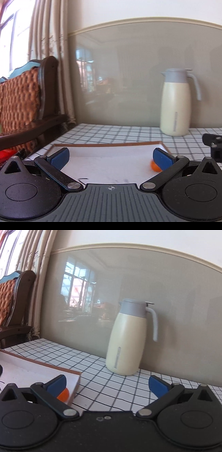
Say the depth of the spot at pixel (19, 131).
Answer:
About 41.7 centimetres.
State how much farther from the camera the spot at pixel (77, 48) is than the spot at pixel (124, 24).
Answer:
About 11.0 centimetres.
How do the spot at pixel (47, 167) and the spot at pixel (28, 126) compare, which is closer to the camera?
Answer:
The spot at pixel (47, 167).
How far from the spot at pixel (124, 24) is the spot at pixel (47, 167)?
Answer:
About 72.8 centimetres.
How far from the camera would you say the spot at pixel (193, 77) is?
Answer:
About 43.1 centimetres.
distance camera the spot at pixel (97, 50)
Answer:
About 65.8 centimetres.
